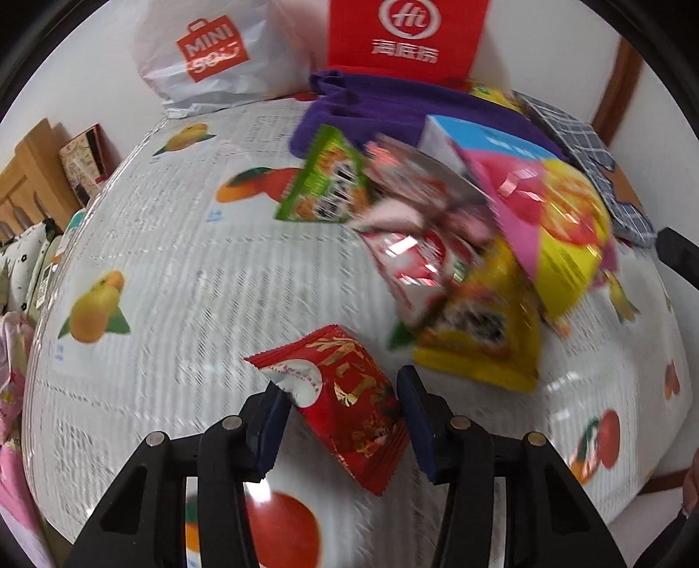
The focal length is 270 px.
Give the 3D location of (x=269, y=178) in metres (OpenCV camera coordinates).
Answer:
(-0.064, -0.107, 0.204)

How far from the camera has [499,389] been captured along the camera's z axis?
0.421 ft

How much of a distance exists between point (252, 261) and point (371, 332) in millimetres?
86

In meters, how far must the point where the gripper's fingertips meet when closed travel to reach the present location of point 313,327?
0.031

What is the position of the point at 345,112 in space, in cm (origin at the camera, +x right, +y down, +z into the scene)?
(0.0, -19.9, 22.7)

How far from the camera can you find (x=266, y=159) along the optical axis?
218 millimetres

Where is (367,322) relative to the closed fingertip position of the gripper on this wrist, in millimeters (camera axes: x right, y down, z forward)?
(12, -25, 15)

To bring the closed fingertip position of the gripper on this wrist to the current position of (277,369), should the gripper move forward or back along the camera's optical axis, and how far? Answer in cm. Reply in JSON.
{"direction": "back", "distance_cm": 3.5}

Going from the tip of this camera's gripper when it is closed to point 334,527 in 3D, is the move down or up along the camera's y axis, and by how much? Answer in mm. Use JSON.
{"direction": "down", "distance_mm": 72}

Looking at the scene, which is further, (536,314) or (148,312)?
(148,312)

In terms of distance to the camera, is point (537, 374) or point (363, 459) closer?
point (363, 459)

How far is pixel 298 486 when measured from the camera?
10.4cm

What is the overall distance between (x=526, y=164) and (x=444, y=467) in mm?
142

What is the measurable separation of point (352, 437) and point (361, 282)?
3.65 inches

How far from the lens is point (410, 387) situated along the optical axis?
9.9cm

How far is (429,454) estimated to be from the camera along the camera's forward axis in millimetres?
68

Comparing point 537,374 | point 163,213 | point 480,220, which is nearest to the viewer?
point 537,374

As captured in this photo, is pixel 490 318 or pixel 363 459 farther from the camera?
pixel 490 318

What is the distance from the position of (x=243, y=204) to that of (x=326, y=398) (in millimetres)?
163

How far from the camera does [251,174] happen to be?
0.206 m

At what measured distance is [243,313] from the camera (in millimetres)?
144

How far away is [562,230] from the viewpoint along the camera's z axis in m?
0.092

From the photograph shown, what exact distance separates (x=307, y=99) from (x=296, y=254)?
29.6 centimetres

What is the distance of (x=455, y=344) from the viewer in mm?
126

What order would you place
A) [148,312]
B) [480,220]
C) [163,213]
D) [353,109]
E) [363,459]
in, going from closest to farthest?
[363,459]
[148,312]
[480,220]
[163,213]
[353,109]

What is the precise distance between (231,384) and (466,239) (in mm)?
164

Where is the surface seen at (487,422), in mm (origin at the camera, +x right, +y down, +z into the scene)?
(77, 64, 121)
